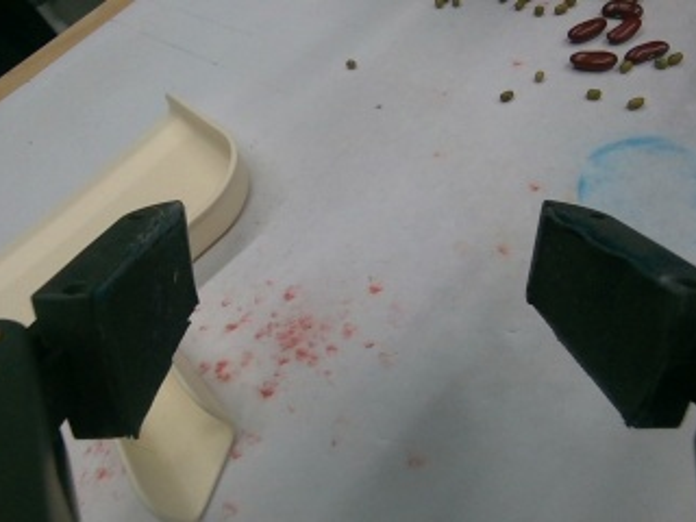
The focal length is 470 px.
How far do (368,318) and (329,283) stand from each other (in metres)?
0.022

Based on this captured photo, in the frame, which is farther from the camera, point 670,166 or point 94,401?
point 670,166

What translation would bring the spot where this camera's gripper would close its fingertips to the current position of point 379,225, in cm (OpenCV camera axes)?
(1.0, -0.9, 7.5)

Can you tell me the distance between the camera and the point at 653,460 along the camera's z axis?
120mm

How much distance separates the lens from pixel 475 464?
130 mm

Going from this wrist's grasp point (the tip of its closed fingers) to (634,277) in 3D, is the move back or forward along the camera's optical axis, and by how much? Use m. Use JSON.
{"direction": "back", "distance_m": 0.030}

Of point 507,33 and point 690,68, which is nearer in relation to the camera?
point 690,68

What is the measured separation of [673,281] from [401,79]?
0.181 m

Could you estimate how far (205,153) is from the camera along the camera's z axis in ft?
0.755

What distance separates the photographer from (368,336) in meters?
0.159

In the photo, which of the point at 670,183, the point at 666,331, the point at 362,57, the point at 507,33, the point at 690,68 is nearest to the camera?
the point at 666,331

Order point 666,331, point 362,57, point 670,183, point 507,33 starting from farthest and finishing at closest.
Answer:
point 362,57 > point 507,33 > point 670,183 > point 666,331

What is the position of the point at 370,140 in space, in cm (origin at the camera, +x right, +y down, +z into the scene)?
(1.0, -5.4, 21.0)

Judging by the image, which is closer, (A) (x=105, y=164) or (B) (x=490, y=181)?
(B) (x=490, y=181)

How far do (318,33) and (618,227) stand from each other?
0.229 m

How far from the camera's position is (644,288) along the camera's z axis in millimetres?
76

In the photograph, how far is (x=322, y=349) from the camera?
0.528 feet

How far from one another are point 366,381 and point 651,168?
0.401 feet

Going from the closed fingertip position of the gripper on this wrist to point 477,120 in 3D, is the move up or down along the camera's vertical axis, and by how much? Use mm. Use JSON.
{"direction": "up", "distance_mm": 54}

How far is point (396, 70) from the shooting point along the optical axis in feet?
0.760

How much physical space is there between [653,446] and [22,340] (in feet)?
0.463

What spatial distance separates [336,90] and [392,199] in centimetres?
8.1

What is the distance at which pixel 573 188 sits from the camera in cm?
16.9

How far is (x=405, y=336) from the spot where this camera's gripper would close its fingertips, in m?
0.058

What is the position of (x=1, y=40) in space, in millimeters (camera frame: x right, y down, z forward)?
(-1024, -652, 1359)

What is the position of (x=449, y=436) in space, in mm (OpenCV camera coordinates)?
(29, 50, 136)

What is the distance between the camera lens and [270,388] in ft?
0.519
